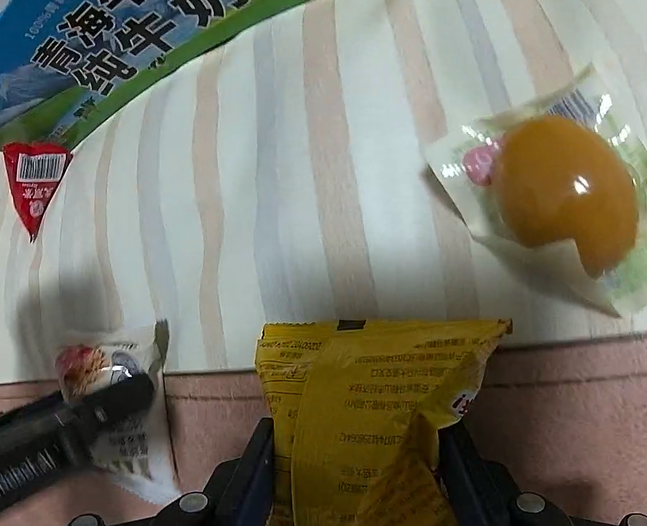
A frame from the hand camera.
(1) Tell me the distance from the viewpoint to the surface at 101,488. (Unit: millimetres)
Solution: 169 mm
(2) Estimate the camera's range to the surface at 384,468. (Unit: millimetres)
Solution: 80 mm
(3) From the camera's viewpoint, is the surface at 335,114 closer in than the surface at 383,525? Yes or no?
Solution: no
(4) What's the straight distance from the surface at 101,488 over to the surface at 335,114? (Unit: millimetres)
Solution: 226 mm
(5) Say the depth of the surface at 299,121. (Unit: millimetres)
Solution: 140 mm
(6) Please report the distance between the lens and the surface at 318,86. (Unit: millimetres)
Solution: 140 mm
